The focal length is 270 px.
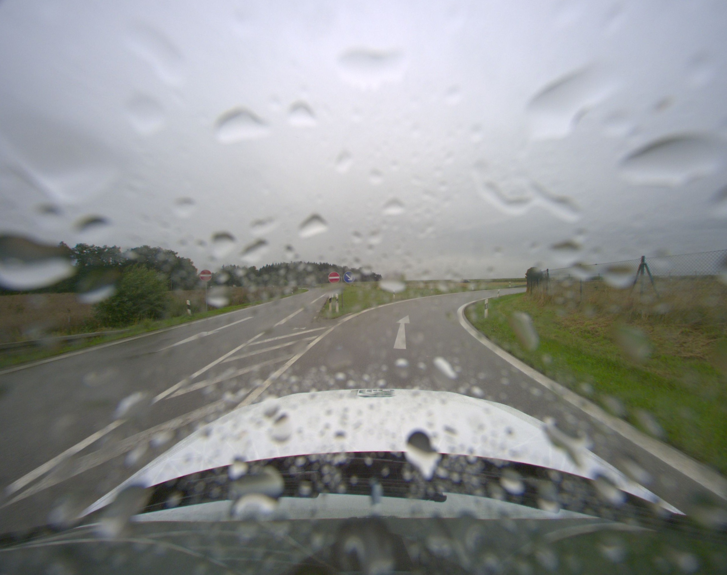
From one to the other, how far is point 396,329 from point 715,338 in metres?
7.26

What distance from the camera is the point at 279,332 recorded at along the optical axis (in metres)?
8.89

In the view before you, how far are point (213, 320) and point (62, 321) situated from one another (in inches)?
260

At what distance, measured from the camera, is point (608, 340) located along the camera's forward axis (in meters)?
7.28

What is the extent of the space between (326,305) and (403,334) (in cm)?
987

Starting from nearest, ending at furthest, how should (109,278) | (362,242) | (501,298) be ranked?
(109,278) < (362,242) < (501,298)

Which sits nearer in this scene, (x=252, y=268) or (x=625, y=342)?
(x=625, y=342)

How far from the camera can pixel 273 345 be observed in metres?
6.84

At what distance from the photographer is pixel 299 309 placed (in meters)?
16.9

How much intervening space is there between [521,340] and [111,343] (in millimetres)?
12124

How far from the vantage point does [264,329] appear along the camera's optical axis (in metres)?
9.49

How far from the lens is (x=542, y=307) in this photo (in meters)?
13.6

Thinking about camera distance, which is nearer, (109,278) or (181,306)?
(109,278)

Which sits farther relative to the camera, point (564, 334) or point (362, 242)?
point (362, 242)

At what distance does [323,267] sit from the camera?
17375 millimetres

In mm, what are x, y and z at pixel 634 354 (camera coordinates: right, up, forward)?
(5775, -1476, 5920)

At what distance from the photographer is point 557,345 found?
24.0 ft

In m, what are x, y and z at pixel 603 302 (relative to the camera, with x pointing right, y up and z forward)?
(8.30, -0.57, 9.62)

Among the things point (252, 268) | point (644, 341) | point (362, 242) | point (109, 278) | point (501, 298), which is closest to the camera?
point (644, 341)

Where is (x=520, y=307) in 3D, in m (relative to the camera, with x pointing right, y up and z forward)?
(8.76, -1.23, 15.64)

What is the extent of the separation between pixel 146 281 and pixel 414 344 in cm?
1478

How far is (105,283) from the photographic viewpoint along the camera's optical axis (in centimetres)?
1268

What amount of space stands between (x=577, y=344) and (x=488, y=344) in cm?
221
